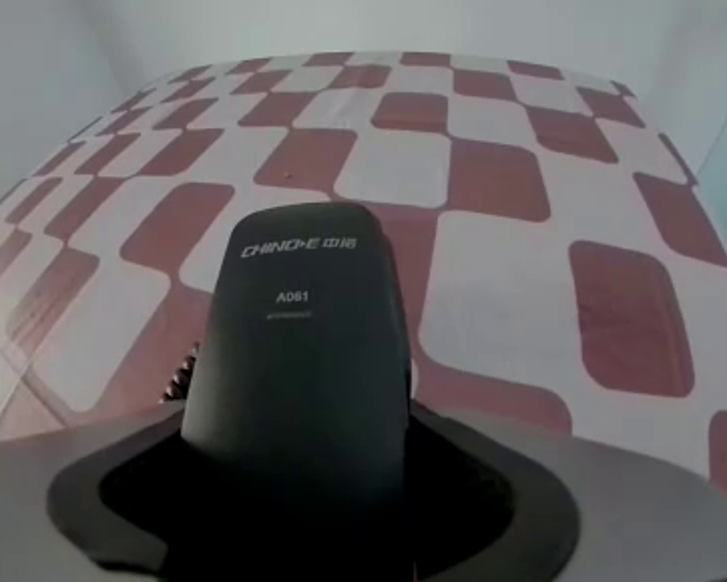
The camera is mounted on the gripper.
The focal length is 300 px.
Along the viewing direction, how far away is the surface at (525, 159), in cm? No need to be exact. Spell it out.
=> twenty centimetres
Checking: how far is the black desk telephone located at (302, 308) from my camera right now, in cm? No need to be exact. Spell it out.
=> eight centimetres
Which is further off, the surface at (258, 466) or the surface at (384, 59)?
=> the surface at (384, 59)
Need depth of the surface at (466, 161) from the camera. Use cm. No need to be exact. Spell it out.
=> twenty centimetres
Checking: how far is the surface at (316, 476) from my camera right now, in cm? No need to be exact. Spell it out.
=> seven centimetres
Can you estimate how far the black desk telephone located at (302, 308) is from the surface at (384, 59), in cm? No need to be exact. Spell it out.
=> forty centimetres
